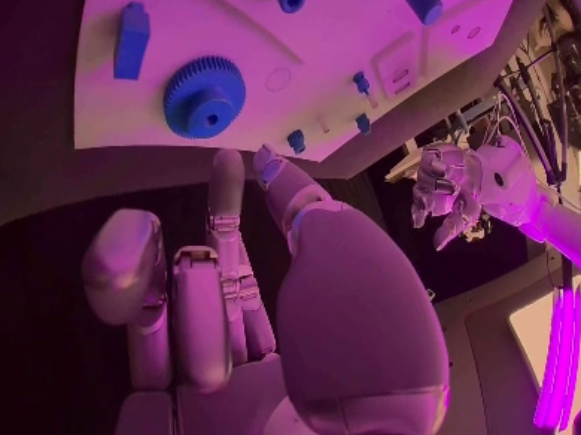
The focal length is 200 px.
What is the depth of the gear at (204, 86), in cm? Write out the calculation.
True span ≈ 4.5 cm
Edges: (204, 57), (204, 137)
Span in the image = 137 − 57 = 80 px
Distance from the camera = focal length × true span ÷ span in the image = 200 × 4.5 ÷ 80 = 11.2 cm
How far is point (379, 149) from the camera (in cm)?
52.2
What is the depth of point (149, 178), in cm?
17.7
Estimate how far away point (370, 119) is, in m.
0.296
